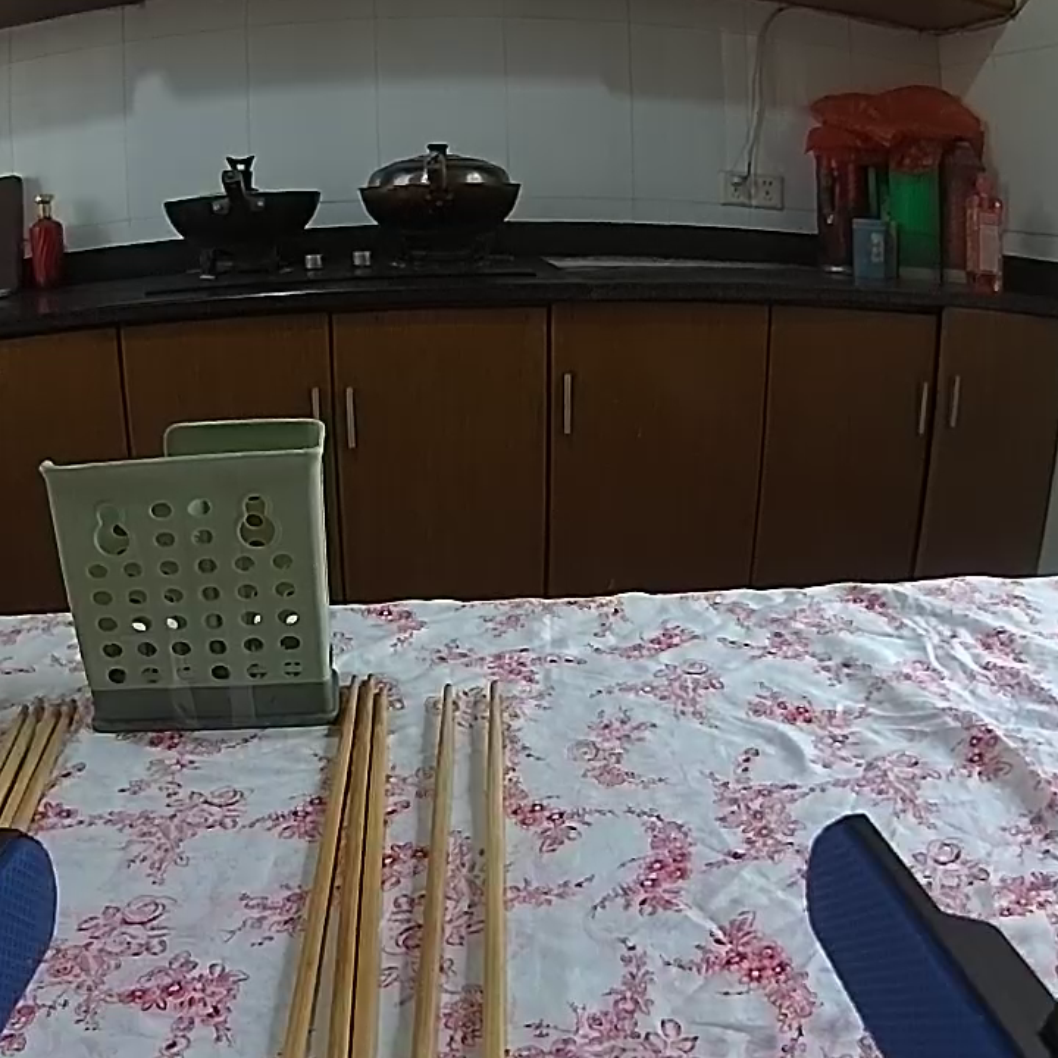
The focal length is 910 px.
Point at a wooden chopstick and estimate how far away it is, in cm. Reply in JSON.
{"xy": [438, 820], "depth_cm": 35.5}
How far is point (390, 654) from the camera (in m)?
0.510
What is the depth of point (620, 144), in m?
1.878
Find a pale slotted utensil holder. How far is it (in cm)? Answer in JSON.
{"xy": [194, 562], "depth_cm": 40.2}
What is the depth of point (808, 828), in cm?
34.6
